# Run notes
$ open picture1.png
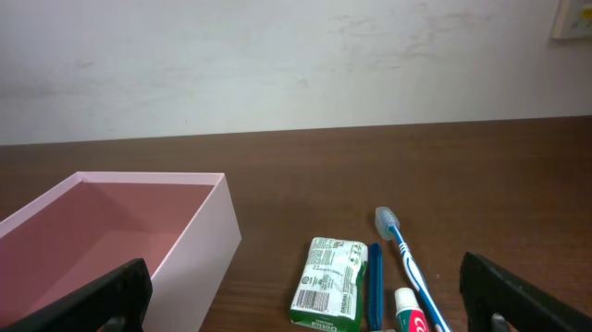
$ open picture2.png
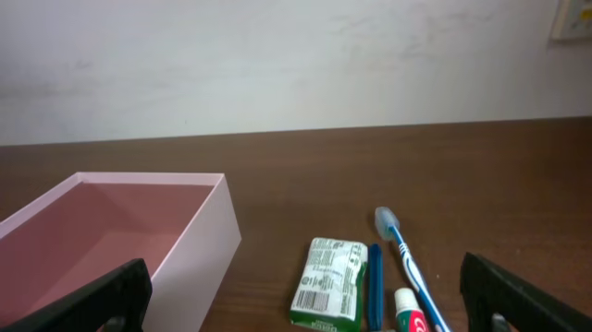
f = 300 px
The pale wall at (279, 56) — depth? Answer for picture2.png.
About 22.1 inches from the camera.
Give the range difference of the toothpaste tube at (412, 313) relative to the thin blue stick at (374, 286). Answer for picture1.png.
Looks like -1.6 inches.
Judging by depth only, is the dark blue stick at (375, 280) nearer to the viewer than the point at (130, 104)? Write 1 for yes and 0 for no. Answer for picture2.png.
1
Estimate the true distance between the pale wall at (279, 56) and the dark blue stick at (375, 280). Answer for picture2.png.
That's roughly 17.2 inches.
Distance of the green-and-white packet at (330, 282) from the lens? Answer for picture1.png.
10.0 inches.
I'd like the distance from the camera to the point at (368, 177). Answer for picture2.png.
Its depth is about 17.7 inches.
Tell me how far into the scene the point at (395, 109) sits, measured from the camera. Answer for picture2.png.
About 23.2 inches from the camera.
